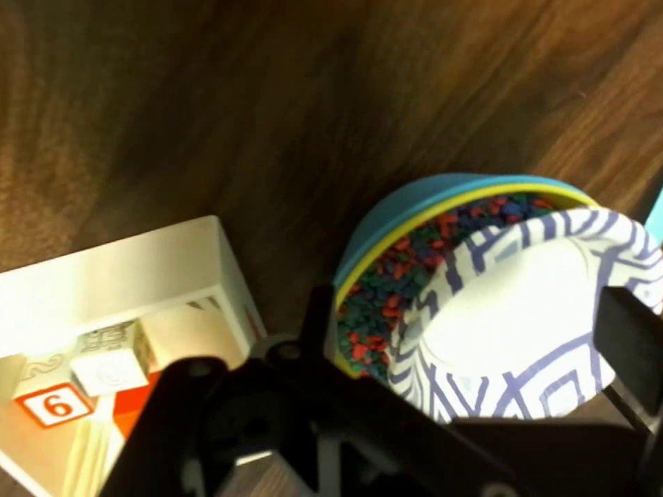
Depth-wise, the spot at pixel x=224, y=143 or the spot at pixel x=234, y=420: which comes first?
The spot at pixel x=234, y=420.
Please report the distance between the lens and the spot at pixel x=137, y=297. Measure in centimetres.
23.4 centimetres.
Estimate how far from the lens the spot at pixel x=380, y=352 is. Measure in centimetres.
29.0 centimetres.
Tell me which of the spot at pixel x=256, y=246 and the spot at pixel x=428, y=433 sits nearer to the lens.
The spot at pixel x=428, y=433.
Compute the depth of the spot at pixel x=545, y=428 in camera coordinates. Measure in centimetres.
9.2 centimetres.
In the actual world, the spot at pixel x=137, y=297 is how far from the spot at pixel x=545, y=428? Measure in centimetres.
19.0 centimetres.
